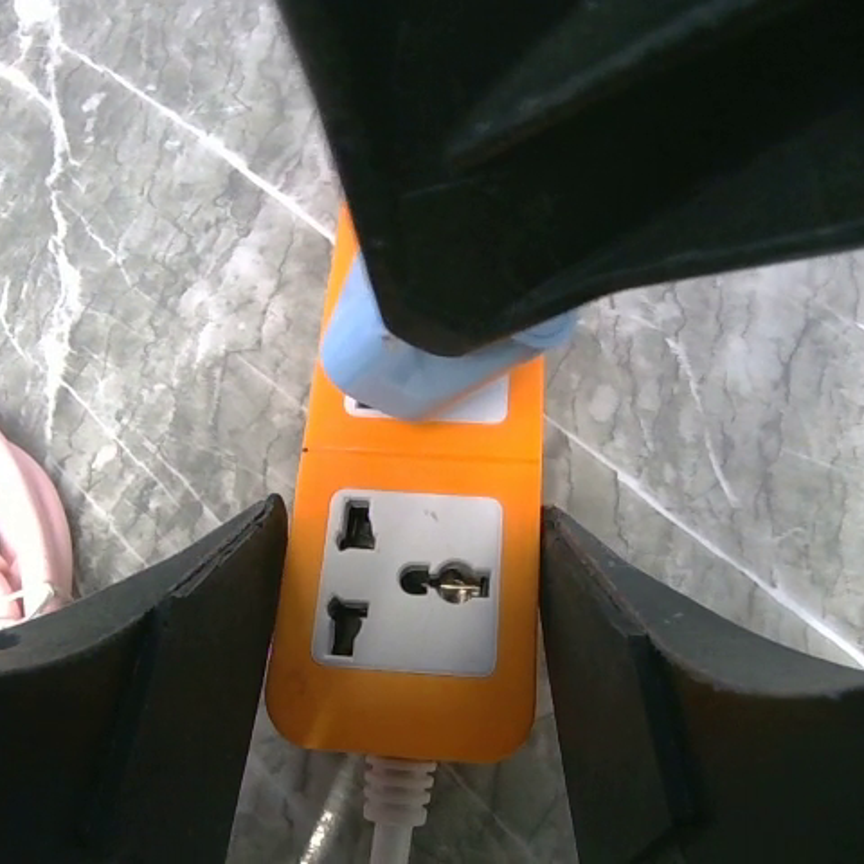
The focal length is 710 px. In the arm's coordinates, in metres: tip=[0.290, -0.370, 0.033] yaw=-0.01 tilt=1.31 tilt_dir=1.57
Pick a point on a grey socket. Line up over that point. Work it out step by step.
Grey socket: at (413, 587)
Spot straight below the gripper: (408, 520)
Error right in the image: about 0.002 m
Error up in the image: about -0.017 m
Image right, in the arm's axes = (cos(yaw), sin(yaw)) = (cos(-0.01), sin(-0.01)) = (1.000, -0.010)
Image up, in the arm's axes = (-sin(yaw), cos(yaw)) = (0.010, 1.000)
Move = error right * image right + error up * image up = 0.002 * (1.000, -0.010) + (-0.017) * (0.010, 1.000) = (0.002, -0.017) m
New position = tip + move = (0.290, -0.370) + (0.002, -0.017) = (0.292, -0.387) m
Distance to move = sqrt(0.002^2 + (-0.017)^2) = 0.017 m
Lined up already (within 0.02 m)? 0.017 < 0.02, so yes
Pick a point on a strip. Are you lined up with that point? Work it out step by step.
Strip: at (404, 693)
Spot straight below the gripper: (408, 520)
Error right in the image: about 0.001 m
Error up in the image: about -0.036 m
Image right, in the arm's axes = (cos(yaw), sin(yaw)) = (cos(-0.01), sin(-0.01)) = (1.000, -0.010)
Image up, in the arm's axes = (-sin(yaw), cos(yaw)) = (0.010, 1.000)
Move = error right * image right + error up * image up = 0.001 * (1.000, -0.010) + (-0.036) * (0.010, 1.000) = (0.001, -0.036) m
New position = tip + move = (0.290, -0.370) + (0.001, -0.036) = (0.291, -0.406) m
Distance to move = sqrt(0.001^2 + (-0.036)^2) = 0.036 m
Lined up (within 0.02 m)? 0.036 >= 0.02, so no
